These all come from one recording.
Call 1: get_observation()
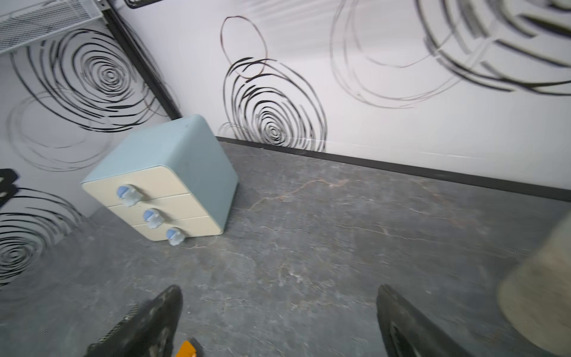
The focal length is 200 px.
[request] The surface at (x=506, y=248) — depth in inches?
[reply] 9.0 inches
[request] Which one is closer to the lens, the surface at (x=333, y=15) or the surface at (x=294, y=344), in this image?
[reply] the surface at (x=294, y=344)
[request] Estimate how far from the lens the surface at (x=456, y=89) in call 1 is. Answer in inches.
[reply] 11.2 inches
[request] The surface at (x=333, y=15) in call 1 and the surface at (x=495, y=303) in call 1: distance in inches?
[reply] 15.4 inches
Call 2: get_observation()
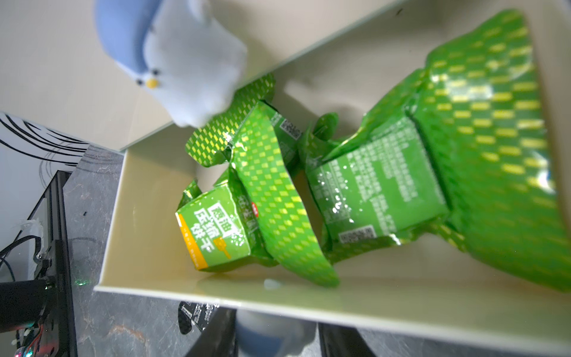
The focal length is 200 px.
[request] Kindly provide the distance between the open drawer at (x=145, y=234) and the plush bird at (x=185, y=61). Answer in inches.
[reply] 3.9 inches
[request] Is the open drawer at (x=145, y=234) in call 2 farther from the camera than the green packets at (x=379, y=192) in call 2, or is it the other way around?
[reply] the open drawer
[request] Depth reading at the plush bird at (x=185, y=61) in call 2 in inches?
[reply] 1.8 inches
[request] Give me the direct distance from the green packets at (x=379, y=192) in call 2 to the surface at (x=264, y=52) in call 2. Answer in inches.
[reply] 2.3 inches
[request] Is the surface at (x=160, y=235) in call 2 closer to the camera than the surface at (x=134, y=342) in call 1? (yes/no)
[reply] no
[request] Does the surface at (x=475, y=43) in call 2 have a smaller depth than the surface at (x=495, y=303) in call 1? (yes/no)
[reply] yes
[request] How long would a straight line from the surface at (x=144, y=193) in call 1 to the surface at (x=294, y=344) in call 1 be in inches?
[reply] 11.1 inches
